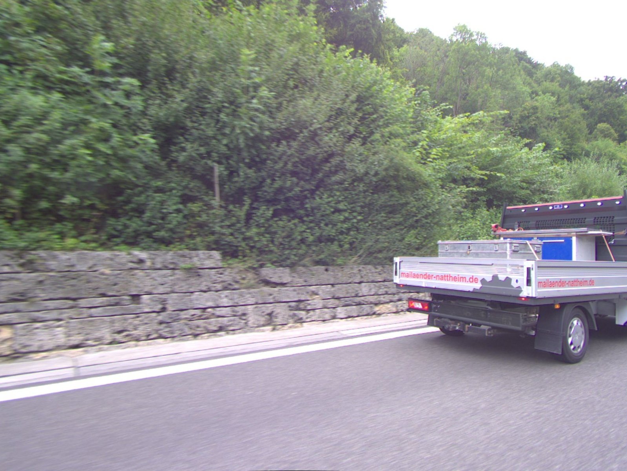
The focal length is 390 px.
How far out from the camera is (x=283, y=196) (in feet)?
25.5

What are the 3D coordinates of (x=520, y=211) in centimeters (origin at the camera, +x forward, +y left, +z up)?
(628, -329, 36)

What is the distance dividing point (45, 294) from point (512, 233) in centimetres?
657

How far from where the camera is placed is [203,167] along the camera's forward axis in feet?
23.1

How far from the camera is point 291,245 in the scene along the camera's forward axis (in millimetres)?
7578

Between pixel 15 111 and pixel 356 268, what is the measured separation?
5.55m

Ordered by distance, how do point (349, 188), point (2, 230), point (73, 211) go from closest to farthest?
point (2, 230) → point (73, 211) → point (349, 188)

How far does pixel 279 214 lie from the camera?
24.5ft

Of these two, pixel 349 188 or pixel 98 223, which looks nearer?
pixel 98 223

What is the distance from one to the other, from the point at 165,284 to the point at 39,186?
7.45 ft

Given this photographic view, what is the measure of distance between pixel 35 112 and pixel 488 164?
15255 millimetres

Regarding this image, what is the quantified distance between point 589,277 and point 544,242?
673 millimetres

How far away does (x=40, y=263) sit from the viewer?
5.20 m

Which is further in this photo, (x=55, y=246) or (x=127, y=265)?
(x=127, y=265)

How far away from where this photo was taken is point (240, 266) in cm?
685

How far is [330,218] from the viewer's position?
8.23 meters

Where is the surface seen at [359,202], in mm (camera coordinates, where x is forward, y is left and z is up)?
(8895, -1051, 726)

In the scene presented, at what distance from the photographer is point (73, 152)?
18.1ft

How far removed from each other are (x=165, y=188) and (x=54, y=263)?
198 centimetres

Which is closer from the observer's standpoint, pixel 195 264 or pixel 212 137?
pixel 195 264

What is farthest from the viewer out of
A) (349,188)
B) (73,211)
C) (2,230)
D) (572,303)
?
(349,188)

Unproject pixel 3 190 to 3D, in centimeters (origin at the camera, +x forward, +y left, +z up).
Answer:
(543, 451, 63)

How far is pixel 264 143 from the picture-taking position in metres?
7.65
